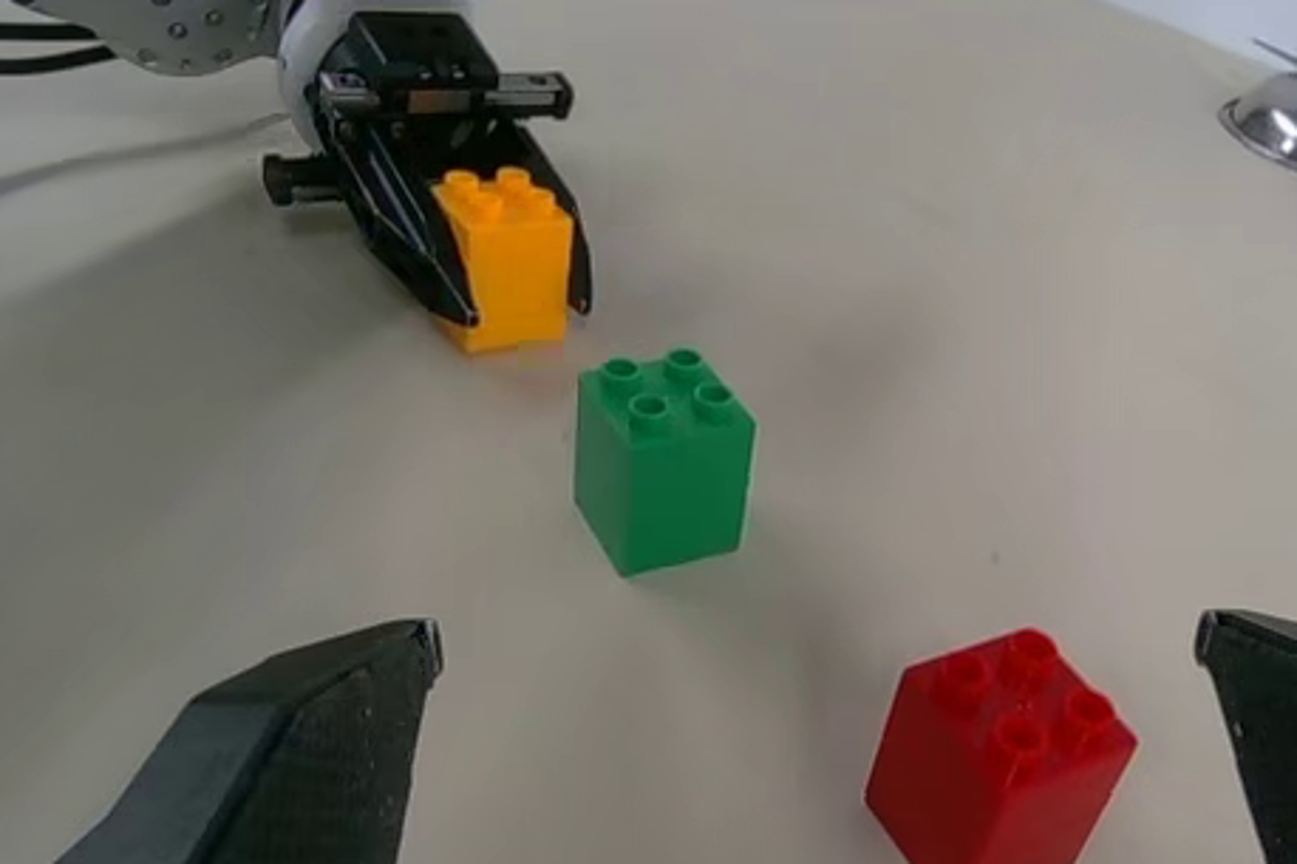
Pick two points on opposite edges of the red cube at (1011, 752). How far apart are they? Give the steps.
Actual span: about 4.9 cm
Edge pixels: (892, 838), (1097, 691)
Apparent span = sqrt((1097 - 892)^2 + (838 - 691)^2) = 252 px
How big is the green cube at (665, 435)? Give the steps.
Actual span: about 4.8 cm
Edge pixels: (665, 358), (665, 565)
Apparent span = 565 - 358 = 207 px
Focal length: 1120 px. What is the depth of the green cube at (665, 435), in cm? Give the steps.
Distance = focal length * actual span / apparent span = 1120 * 4.8 / 207 = 26.0 cm
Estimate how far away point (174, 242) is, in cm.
34.7
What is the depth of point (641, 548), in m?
0.261
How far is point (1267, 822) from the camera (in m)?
0.092
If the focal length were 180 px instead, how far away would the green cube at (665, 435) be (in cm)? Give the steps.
Distance = focal length * actual span / apparent span = 180 * 4.8 / 207 = 4.2 cm
